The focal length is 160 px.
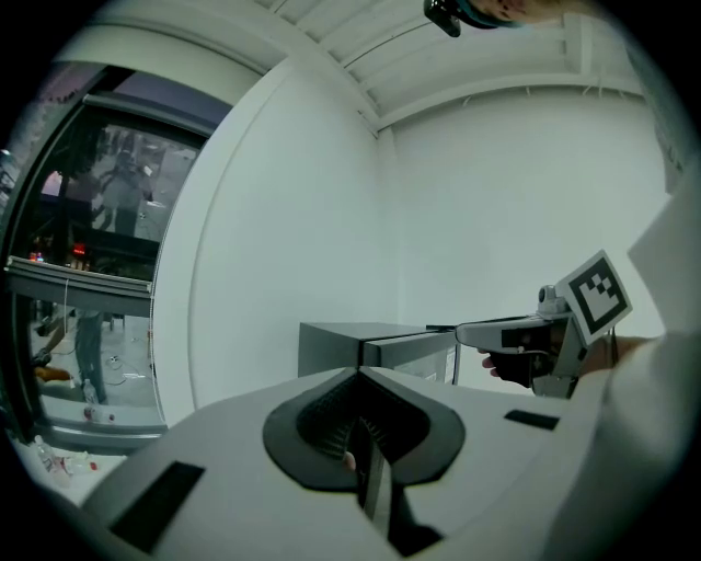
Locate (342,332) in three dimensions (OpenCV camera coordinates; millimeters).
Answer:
(-24, 123, 375)

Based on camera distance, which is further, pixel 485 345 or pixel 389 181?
pixel 389 181

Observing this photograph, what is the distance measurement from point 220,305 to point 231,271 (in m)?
0.106

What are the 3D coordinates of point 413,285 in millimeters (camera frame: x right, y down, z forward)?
(366, 32, 957)

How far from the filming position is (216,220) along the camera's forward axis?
0.398 m

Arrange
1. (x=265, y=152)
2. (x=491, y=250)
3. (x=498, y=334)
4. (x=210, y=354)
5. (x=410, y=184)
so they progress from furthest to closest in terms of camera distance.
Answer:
1. (x=410, y=184)
2. (x=491, y=250)
3. (x=265, y=152)
4. (x=210, y=354)
5. (x=498, y=334)

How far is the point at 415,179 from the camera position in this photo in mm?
1039

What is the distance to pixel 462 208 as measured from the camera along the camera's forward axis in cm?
82.0

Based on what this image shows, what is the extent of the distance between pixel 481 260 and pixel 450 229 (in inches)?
9.83

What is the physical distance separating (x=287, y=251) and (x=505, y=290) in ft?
3.291

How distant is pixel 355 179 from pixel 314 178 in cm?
34.0

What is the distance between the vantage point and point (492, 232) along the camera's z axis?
0.705 m

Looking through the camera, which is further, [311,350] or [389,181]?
[389,181]

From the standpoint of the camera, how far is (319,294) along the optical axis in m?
0.675

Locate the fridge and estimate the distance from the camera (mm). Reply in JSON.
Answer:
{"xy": [379, 348], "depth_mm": 251}

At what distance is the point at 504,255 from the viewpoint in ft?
2.157

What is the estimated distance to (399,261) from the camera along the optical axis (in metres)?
0.997

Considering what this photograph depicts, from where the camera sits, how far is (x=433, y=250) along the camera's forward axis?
2.985 ft
